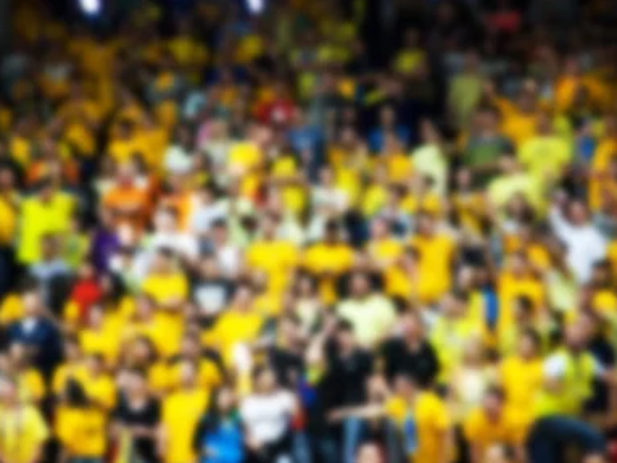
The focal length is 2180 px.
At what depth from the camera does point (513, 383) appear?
56.9 ft

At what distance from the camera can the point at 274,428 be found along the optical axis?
17437mm

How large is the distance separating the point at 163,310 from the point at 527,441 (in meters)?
3.69

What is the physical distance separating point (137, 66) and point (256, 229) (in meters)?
4.39

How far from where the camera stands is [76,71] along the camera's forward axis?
78.3 feet

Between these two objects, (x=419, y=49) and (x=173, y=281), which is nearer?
(x=173, y=281)

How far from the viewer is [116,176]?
21.1 metres

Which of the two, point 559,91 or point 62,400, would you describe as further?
point 559,91

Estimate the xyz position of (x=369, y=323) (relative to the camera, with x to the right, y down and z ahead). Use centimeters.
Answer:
(52, 78, 1857)

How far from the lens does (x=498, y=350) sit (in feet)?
59.7

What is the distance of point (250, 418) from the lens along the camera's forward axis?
17.5 metres

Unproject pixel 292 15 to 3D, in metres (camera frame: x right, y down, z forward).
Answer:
(-0.18, -2.42, 24.44)

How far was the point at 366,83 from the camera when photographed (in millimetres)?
23226

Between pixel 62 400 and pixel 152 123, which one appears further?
pixel 152 123

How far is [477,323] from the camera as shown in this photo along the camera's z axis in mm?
18252

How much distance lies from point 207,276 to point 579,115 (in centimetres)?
448

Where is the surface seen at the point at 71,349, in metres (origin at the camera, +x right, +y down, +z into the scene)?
(-2.01, 1.00, 18.48)

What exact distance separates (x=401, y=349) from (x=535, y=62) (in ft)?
18.8

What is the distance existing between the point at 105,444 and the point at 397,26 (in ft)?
27.3

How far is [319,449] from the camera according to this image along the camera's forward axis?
57.9 ft

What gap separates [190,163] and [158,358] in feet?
11.4
